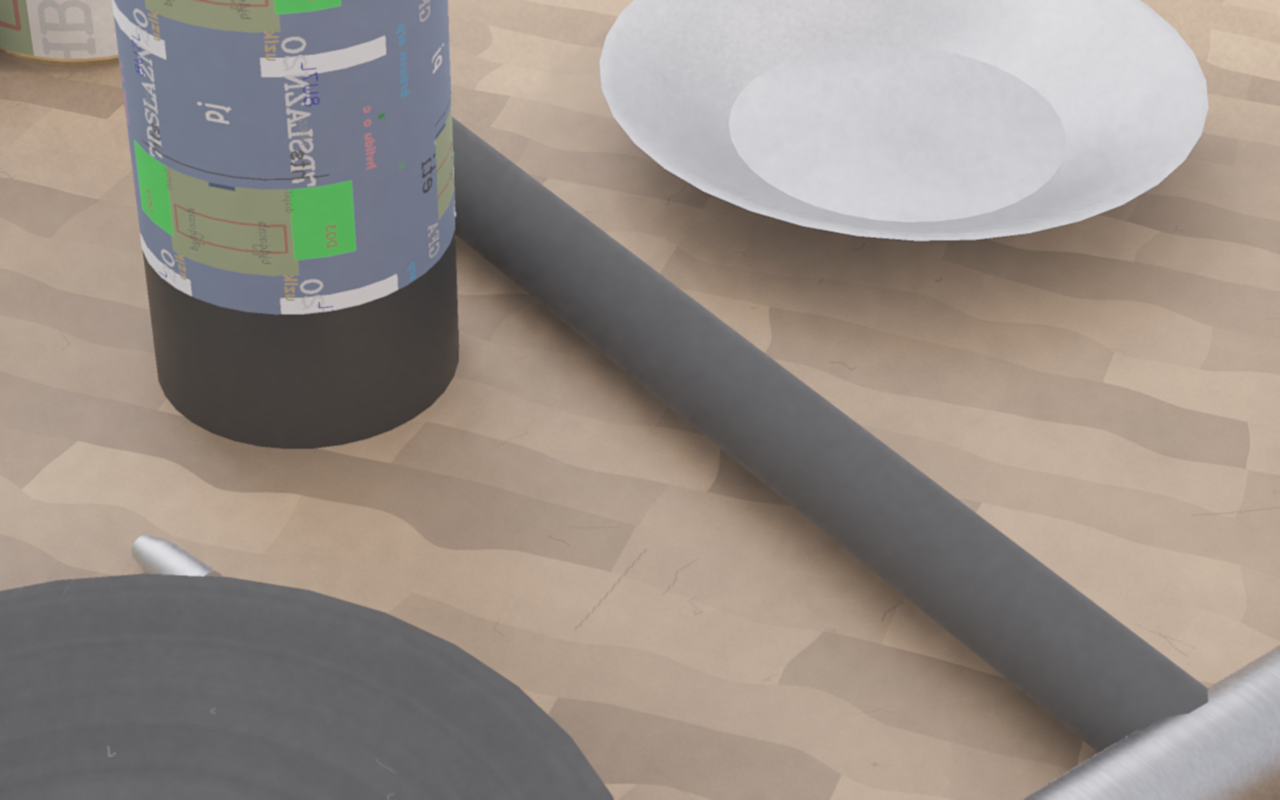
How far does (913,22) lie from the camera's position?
31.04 inches

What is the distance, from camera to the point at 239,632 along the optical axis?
0.557 meters

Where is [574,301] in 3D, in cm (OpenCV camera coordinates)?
(-1.6, -2.4, 65.5)

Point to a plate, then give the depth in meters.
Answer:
(908, 108), 0.756 meters

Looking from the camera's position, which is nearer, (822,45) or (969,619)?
(969,619)

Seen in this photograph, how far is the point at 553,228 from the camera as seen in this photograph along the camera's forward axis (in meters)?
0.667

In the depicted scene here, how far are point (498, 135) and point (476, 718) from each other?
0.836 feet

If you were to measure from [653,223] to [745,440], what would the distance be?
0.388ft

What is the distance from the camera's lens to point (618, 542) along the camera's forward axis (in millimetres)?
609

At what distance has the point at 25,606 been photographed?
0.558 meters

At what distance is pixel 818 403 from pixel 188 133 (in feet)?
0.512

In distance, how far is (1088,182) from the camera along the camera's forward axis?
2.343 feet

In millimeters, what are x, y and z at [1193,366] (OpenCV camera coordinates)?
(140, -8, 666)

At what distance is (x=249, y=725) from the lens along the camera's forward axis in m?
0.546

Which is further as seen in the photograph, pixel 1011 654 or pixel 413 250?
pixel 413 250

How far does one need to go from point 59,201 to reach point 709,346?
0.202 m

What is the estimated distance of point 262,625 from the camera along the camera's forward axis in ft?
1.828

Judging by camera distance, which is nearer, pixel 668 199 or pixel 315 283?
pixel 315 283
